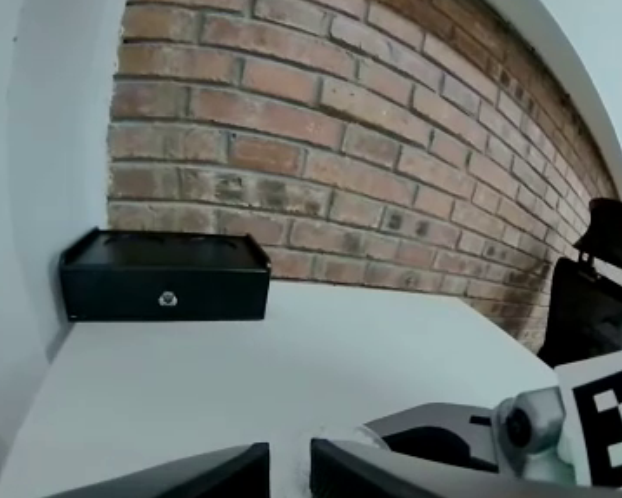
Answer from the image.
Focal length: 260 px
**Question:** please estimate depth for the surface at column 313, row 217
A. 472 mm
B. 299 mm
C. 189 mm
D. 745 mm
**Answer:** A.

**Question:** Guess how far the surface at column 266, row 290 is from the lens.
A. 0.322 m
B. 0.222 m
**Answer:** A.

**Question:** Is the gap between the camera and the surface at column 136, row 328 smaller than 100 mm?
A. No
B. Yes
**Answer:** A.

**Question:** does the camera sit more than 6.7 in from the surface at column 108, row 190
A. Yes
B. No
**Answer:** A.

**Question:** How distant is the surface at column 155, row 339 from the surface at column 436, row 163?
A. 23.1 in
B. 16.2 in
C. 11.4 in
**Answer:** A.

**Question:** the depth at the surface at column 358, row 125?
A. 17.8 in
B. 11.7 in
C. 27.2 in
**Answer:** A.

